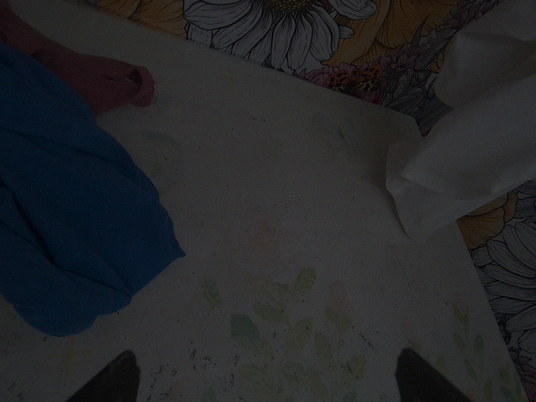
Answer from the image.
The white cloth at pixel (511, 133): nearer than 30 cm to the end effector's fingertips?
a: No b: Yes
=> a: No
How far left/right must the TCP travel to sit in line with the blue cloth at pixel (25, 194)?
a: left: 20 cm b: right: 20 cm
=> a: left: 20 cm
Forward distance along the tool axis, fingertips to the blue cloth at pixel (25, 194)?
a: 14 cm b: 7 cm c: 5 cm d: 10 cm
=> a: 14 cm
